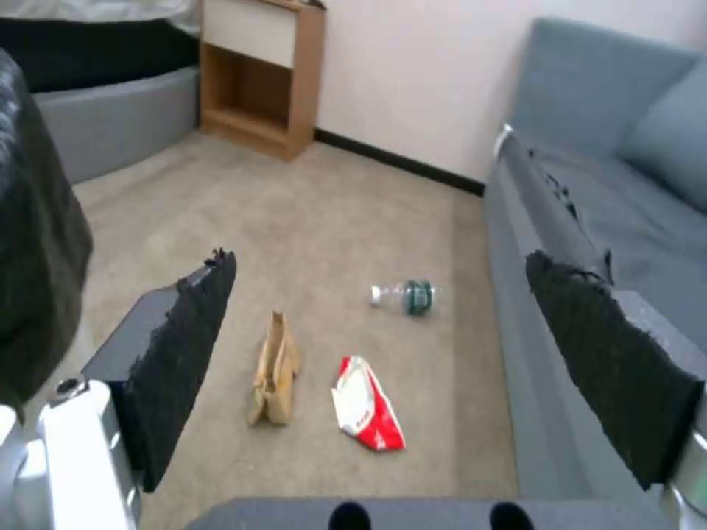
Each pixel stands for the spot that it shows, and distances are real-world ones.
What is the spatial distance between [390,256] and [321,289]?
0.276m

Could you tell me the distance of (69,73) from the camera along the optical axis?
0.956 meters

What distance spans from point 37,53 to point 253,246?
2.041 ft

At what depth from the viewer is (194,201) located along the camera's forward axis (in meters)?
1.080

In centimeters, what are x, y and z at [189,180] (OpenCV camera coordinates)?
(-54.4, -21.1, 117.4)

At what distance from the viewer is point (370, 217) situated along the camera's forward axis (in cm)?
125.1

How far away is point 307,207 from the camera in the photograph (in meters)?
1.206

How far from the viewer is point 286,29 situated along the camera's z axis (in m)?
1.286

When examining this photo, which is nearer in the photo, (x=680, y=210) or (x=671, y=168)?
(x=680, y=210)

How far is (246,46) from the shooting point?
52.69 inches

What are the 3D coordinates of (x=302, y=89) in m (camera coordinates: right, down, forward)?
(-0.214, -0.541, 1.456)

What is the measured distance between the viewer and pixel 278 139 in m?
1.439

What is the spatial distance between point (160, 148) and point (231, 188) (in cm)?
31.8

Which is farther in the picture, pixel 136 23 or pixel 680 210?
pixel 136 23

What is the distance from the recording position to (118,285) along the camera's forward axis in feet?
2.492

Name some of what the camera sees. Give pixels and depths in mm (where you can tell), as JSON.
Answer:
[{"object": "red-and-white packet", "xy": [365, 405], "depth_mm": 623}, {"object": "small clear bottle", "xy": [404, 297]}]

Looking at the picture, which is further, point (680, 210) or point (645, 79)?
point (645, 79)

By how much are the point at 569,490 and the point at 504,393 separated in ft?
1.096
